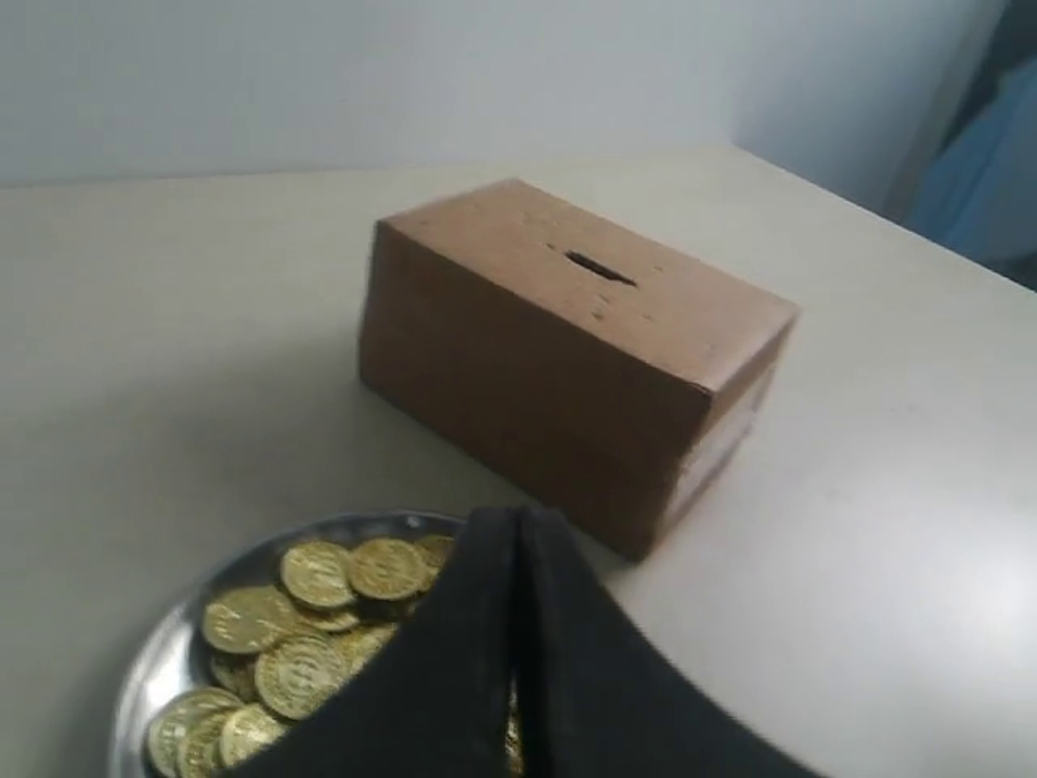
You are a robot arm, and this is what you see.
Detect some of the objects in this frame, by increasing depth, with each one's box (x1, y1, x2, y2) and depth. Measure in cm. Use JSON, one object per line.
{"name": "gold coin", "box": [146, 687, 241, 778], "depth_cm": 27.1}
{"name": "gold coin", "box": [219, 703, 287, 768], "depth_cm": 27.7}
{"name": "round metal tray", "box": [107, 511, 463, 778], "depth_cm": 29.4}
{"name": "gold coin", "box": [209, 653, 258, 702], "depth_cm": 29.7}
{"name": "gold coin", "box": [256, 634, 348, 720], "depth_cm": 29.9}
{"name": "gold coin", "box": [201, 587, 297, 655], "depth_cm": 31.2}
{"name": "gold coin", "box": [298, 609, 360, 634], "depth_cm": 33.0}
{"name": "gold coin", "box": [280, 540, 355, 609], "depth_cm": 33.9}
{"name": "gold coin", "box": [348, 538, 428, 601], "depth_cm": 34.7}
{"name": "brown cardboard box", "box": [360, 180, 797, 558], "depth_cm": 37.0}

